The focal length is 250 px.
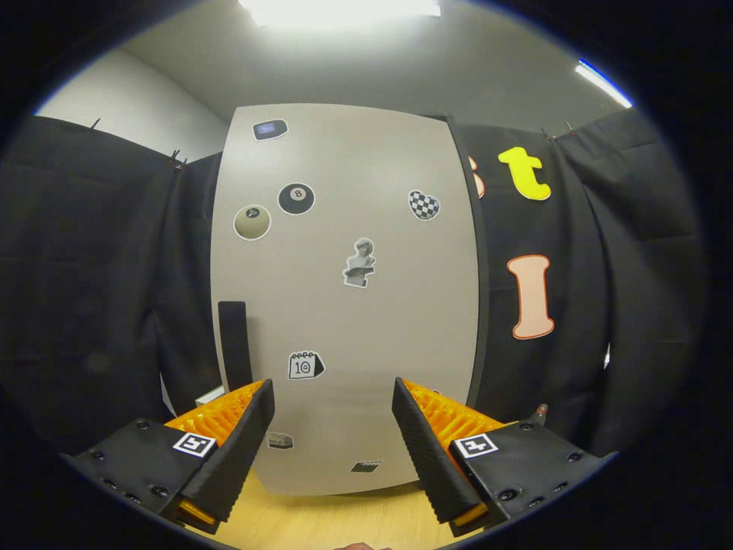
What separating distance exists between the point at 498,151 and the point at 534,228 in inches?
14.92

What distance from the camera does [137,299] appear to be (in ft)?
1.980

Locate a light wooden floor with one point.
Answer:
(320, 519)

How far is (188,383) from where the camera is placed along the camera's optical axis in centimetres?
61.7

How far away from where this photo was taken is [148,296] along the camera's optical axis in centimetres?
64.1

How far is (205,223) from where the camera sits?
70.5 centimetres

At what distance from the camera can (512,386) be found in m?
0.684

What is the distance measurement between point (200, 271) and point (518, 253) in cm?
105.3

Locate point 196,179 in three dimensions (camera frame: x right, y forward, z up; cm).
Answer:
(-64.4, 74.1, 44.2)

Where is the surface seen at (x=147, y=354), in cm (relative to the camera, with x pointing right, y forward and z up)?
(-75.7, 58.0, -31.3)

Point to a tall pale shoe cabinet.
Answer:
(346,305)

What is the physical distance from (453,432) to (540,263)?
0.856 meters

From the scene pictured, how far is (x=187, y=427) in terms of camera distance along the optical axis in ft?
0.225

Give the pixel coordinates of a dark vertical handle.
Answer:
[234, 344]

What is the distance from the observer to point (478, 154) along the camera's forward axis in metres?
0.797

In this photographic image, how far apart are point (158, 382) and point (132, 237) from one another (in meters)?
0.634

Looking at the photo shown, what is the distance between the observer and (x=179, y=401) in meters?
0.597
